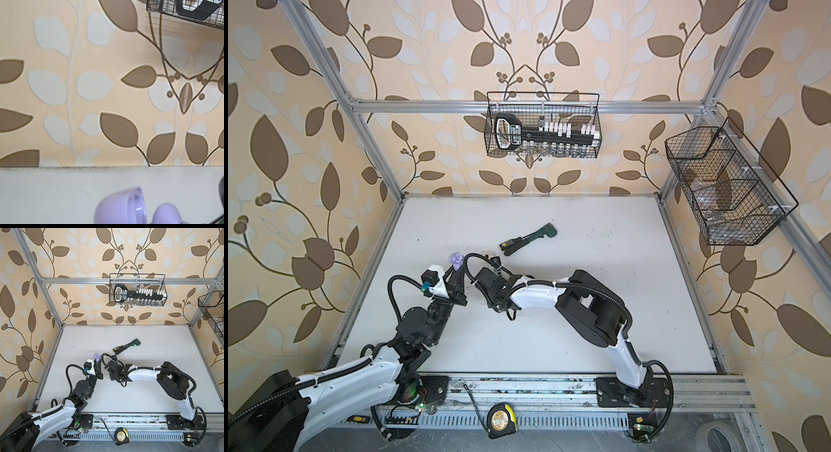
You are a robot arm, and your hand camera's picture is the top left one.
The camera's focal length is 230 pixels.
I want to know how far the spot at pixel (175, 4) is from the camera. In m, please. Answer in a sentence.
The spot at pixel (175, 4) has a depth from the camera of 0.397 m.

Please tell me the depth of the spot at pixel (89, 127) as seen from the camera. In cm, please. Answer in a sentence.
From where the picture was taken, the spot at pixel (89, 127) is about 60.6 cm away.

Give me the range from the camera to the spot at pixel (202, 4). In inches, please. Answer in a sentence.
In this image, the depth of the spot at pixel (202, 4) is roughly 15.4 in.

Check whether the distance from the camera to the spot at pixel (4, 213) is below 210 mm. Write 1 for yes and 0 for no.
0

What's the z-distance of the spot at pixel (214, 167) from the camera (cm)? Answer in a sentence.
The estimated depth of the spot at pixel (214, 167) from the camera is 60.2 cm.

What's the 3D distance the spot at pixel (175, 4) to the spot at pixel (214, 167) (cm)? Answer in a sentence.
The distance separating the spot at pixel (175, 4) and the spot at pixel (214, 167) is roughly 41.4 cm.

